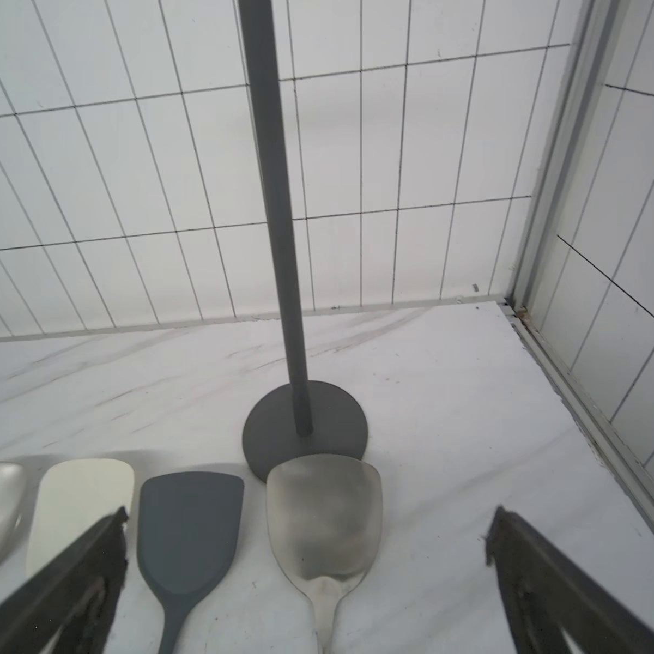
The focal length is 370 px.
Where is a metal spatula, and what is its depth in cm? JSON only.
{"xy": [322, 489], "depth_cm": 32.7}
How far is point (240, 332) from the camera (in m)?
0.561
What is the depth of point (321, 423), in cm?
41.7
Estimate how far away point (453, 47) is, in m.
0.411
